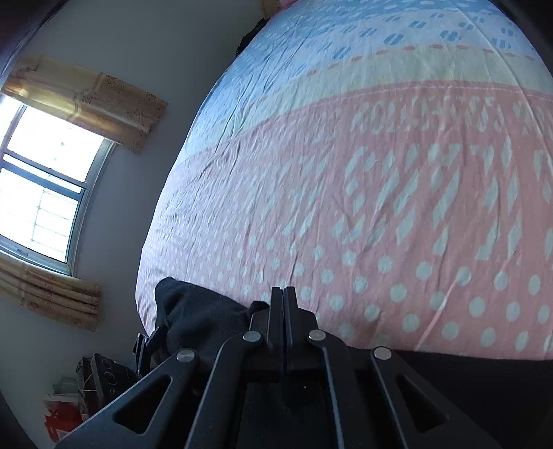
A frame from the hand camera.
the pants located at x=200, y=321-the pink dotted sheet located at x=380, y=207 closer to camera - the pink dotted sheet
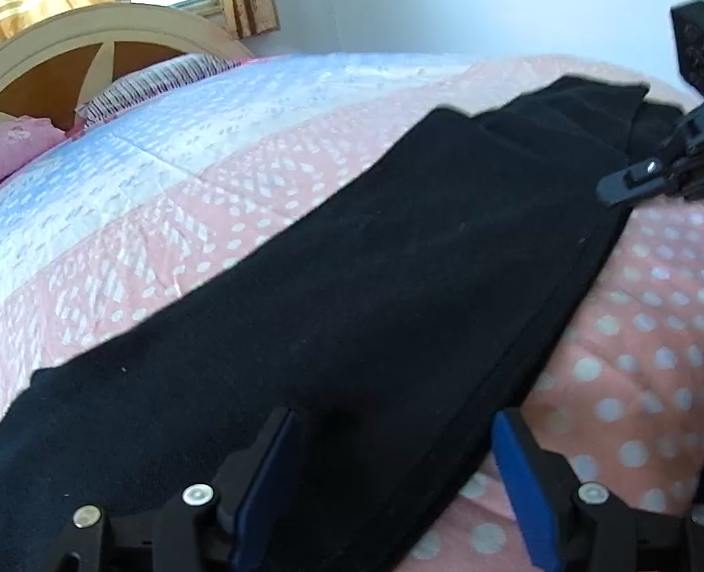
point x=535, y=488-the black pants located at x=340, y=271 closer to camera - point x=535, y=488
